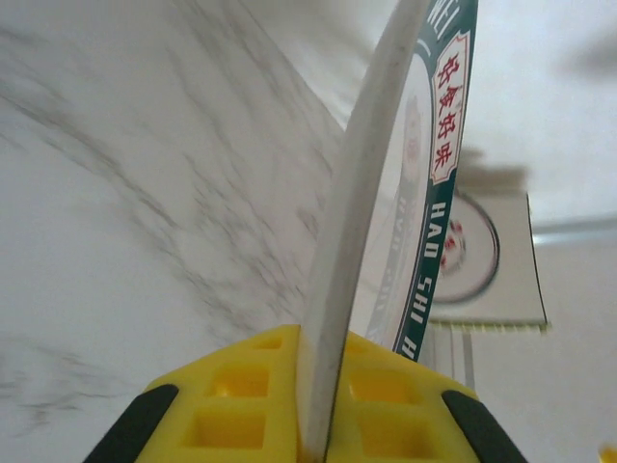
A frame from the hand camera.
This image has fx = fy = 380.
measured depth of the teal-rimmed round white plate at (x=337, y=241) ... 59 mm
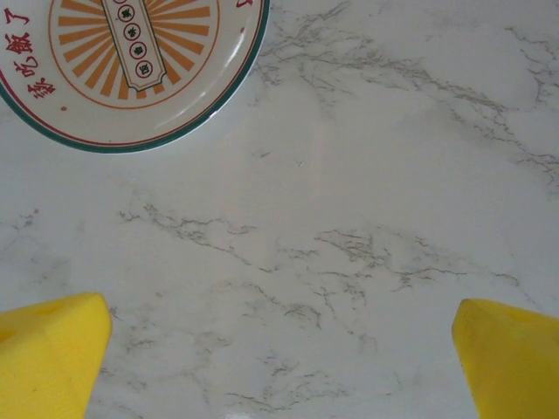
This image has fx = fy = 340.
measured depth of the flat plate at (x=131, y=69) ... 238 mm
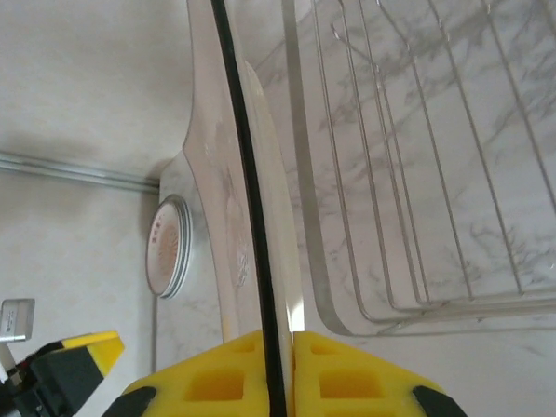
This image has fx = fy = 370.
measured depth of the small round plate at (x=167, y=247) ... 710 mm
